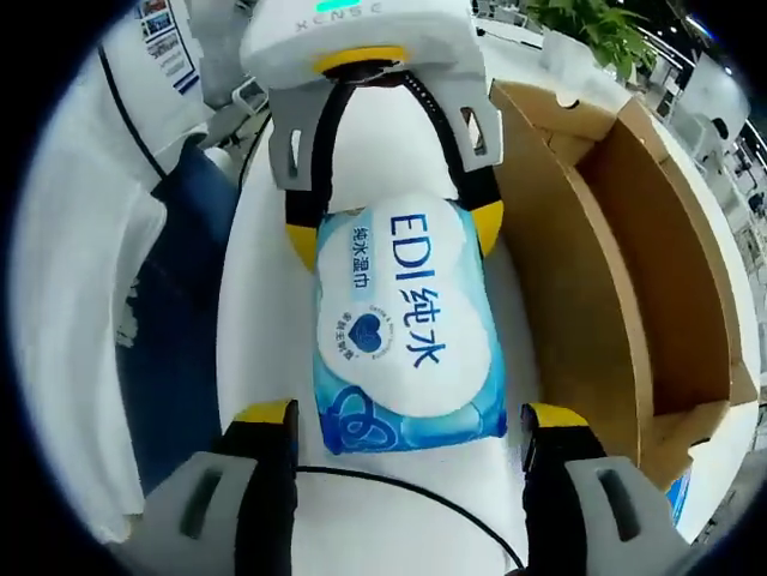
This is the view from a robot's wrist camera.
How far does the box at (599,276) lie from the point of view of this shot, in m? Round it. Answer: 0.08 m
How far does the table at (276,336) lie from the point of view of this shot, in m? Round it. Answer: 0.17 m
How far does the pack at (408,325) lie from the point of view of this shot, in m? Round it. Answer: 0.10 m
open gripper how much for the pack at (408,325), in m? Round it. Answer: 0.08 m
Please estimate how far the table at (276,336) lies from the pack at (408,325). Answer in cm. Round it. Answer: 12 cm
